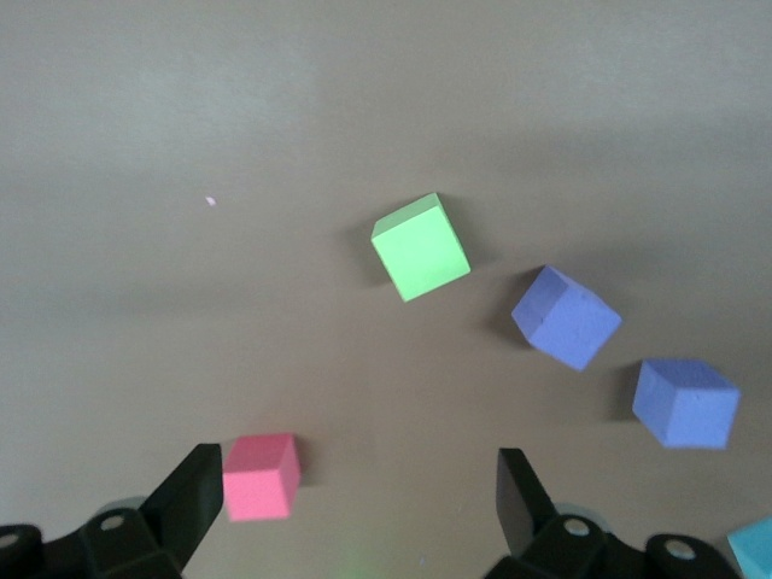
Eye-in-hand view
Prompt: If someone at the camera is told to take the leftmost of the two, which do they pick, the purple block at pixel (563,320) or the green block at pixel (416,244)?
Response: the green block

Prompt: Trading the positions of the purple block at pixel (563,320) and the green block at pixel (416,244), which of them, the green block at pixel (416,244) or the purple block at pixel (563,320), moves to the left?
Response: the purple block

